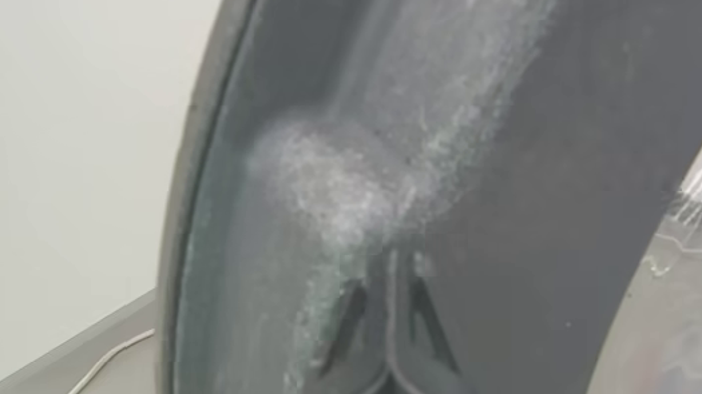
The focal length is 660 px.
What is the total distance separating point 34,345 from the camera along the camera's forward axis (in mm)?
909

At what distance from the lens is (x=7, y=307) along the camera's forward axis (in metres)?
0.868

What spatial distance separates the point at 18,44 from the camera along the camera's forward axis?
2.504 ft

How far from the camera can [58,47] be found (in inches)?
30.94

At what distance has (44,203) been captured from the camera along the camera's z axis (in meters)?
0.843

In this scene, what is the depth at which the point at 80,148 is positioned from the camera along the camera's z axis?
84.0cm

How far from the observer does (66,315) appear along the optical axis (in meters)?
0.913

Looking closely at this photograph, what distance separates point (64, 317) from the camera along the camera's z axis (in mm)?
913

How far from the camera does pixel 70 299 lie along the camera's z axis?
0.908m
